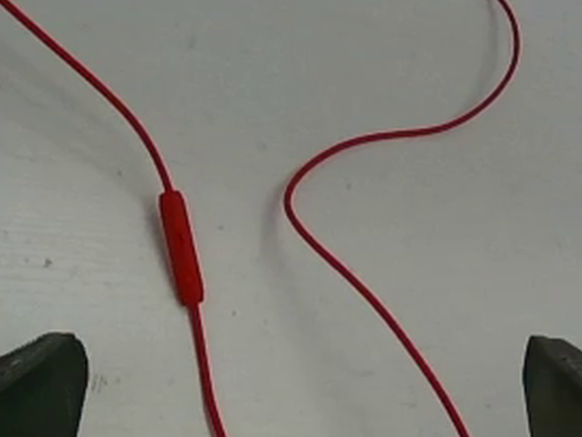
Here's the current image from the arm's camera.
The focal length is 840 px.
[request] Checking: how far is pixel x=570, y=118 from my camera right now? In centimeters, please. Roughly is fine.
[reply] 45 centimeters
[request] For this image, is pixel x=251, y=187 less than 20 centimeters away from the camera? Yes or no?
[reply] no
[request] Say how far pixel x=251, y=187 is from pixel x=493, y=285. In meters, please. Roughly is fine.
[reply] 0.12 meters
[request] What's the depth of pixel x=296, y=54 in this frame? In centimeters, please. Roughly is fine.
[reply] 38 centimeters
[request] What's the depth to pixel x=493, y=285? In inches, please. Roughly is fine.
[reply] 15 inches
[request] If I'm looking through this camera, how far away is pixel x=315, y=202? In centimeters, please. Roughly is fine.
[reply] 35 centimeters
